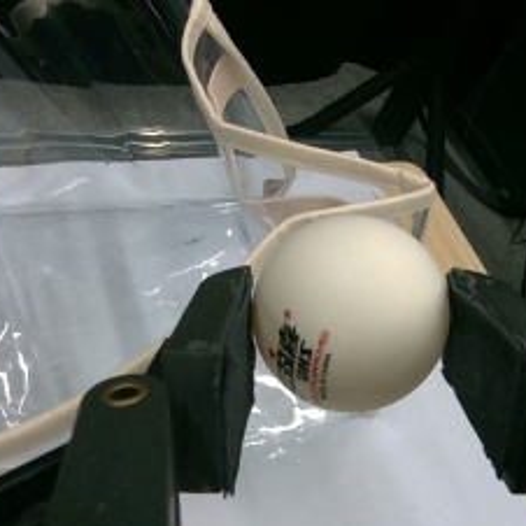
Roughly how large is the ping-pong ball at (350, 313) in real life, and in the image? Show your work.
True size ≈ 3.5 cm
Edges: (254, 313), (448, 313)
Size in pixels = 448 - 254 = 194 px
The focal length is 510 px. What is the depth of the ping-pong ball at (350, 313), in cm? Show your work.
Distance from the camera = focal length * true size / size in pixels = 510 * 3.5 / 194 = 9.2 cm
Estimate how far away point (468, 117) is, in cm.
148.8
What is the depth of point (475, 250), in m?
1.48
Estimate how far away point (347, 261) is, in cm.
8.8
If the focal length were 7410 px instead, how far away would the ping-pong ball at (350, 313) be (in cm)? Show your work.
Distance from the camera = focal length * true size / size in pixels = 7410 * 3.5 / 194 = 133.7 cm
